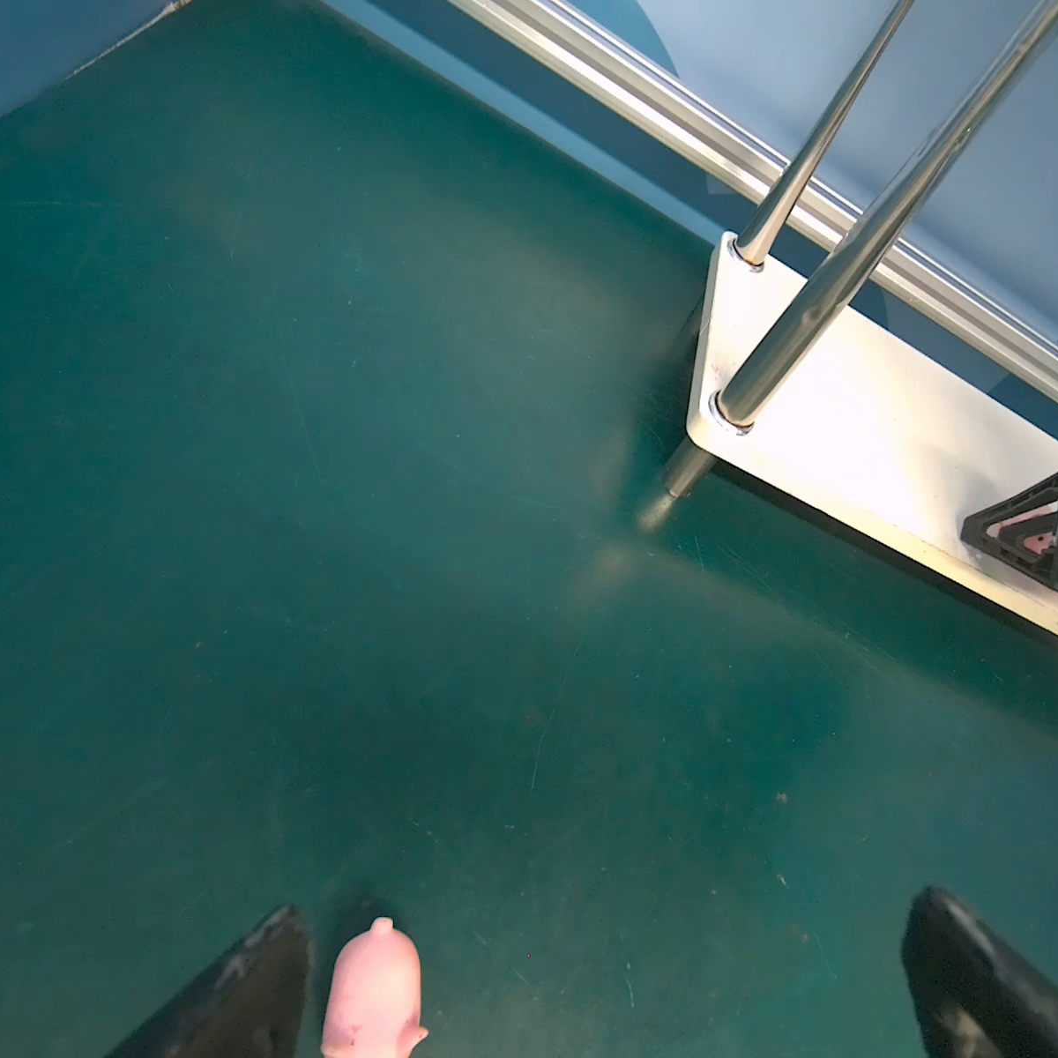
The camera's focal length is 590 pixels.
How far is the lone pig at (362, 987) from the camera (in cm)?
19.2
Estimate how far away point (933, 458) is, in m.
0.409
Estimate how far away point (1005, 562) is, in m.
0.360
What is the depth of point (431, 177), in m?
0.410
